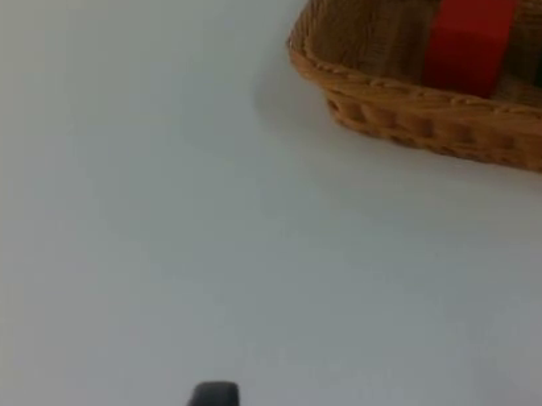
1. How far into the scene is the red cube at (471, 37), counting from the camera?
52.0 cm.
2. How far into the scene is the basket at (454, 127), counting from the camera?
49.9 cm.
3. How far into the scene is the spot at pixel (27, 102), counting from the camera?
57.9 cm.
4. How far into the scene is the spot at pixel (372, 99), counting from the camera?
48.8 cm.
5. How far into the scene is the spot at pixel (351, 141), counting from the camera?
54.6 cm.
